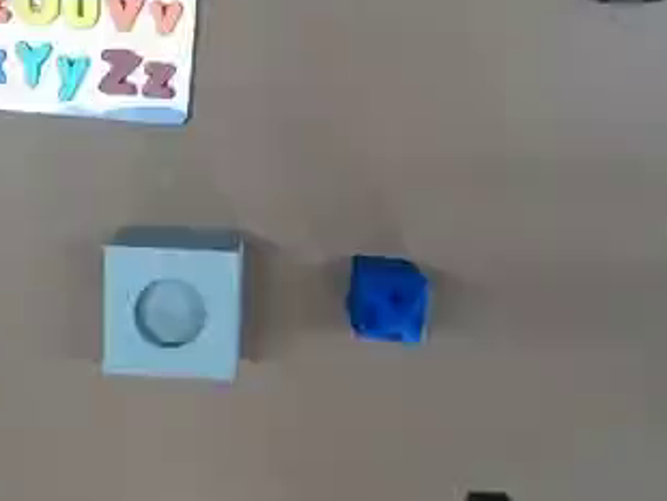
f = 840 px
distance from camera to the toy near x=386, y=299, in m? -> 0.569 m
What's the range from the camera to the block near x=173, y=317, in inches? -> 22.5 in
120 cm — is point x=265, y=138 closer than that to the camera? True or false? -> true
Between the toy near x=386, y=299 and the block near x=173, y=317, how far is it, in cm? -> 14.6 cm
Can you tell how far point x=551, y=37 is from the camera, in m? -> 0.621 m
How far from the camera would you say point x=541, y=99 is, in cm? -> 62.9 cm
